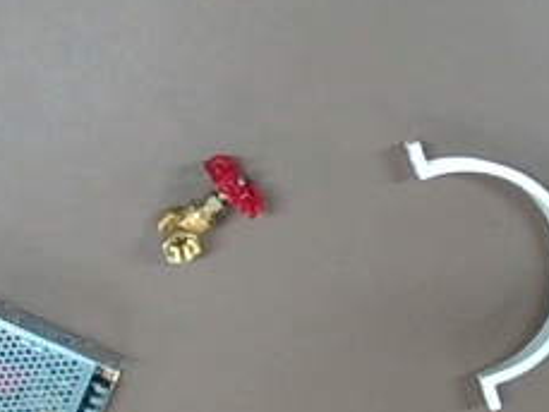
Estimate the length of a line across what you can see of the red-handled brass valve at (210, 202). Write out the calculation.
Physical span ≈ 7.2 cm
Edges: (162, 235), (247, 178)
Apparent span = √((247 - 162)² + (235 - 178)²) = 102 px
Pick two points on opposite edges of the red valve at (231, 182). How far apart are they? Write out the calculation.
Physical span ≈ 5.0 cm
Edges: (210, 158), (259, 214)
Apparent span = √((259 - 210)² + (214 - 158)²) = 74 px
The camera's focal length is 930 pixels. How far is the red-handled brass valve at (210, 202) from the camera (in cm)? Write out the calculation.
Distance from the camera = focal length · physical span / apparent span = 930 · 7.2 / 102 = 65.6 cm
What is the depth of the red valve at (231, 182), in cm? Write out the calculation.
Distance from the camera = focal length · physical span / apparent span = 930 · 5.0 / 74 = 62.8 cm
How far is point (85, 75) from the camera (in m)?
0.652
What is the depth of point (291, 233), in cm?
66.4
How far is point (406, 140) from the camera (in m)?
0.655
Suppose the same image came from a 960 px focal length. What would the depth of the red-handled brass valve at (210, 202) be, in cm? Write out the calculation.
Distance from the camera = focal length · physical span / apparent span = 960 · 7.2 / 102 = 67.8 cm
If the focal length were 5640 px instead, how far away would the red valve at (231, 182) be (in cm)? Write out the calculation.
Distance from the camera = focal length · physical span / apparent span = 5640 · 5.0 / 74 = 381.1 cm
